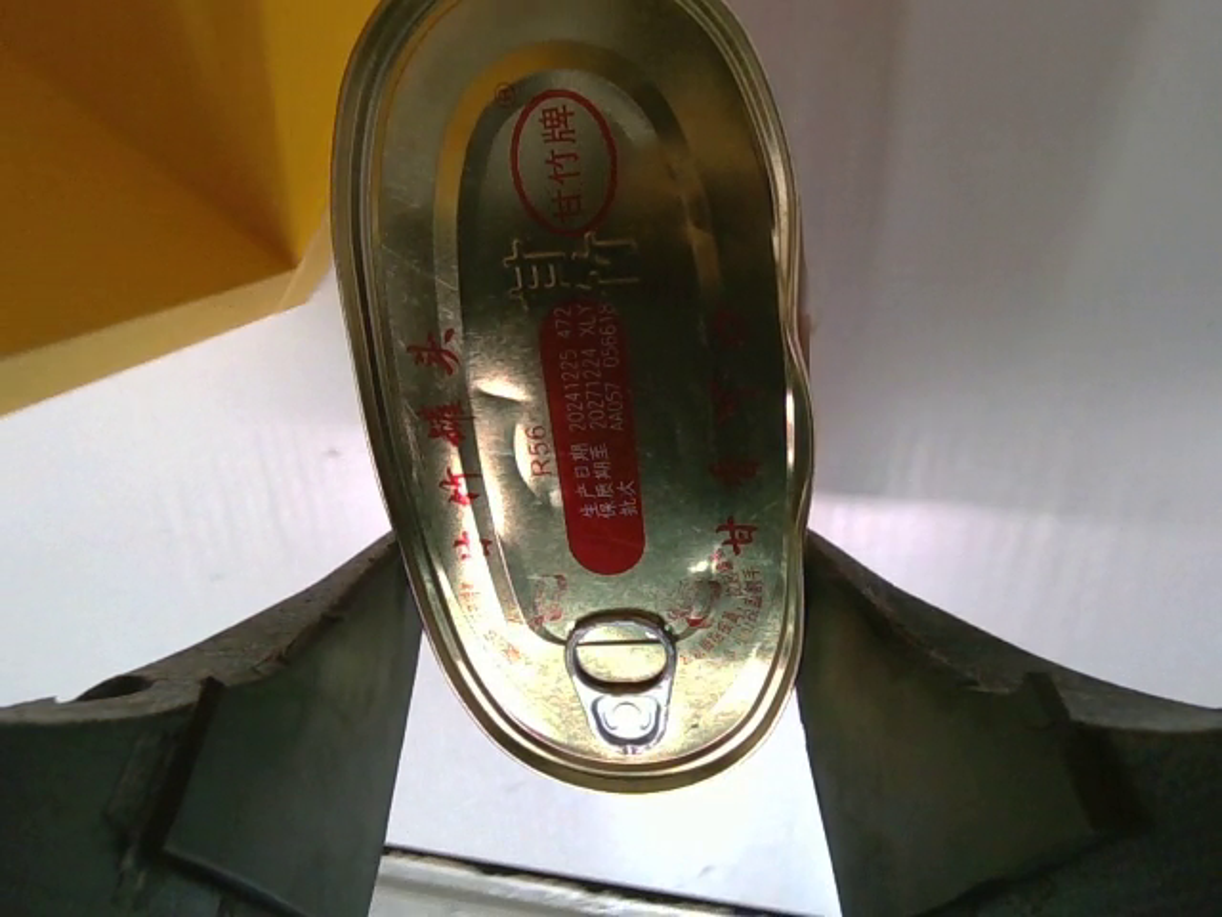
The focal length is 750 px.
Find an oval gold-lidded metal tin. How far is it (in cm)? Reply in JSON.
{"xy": [566, 214], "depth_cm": 9.8}
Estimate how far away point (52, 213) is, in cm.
12.8
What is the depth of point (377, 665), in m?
0.112
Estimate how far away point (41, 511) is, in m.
0.218
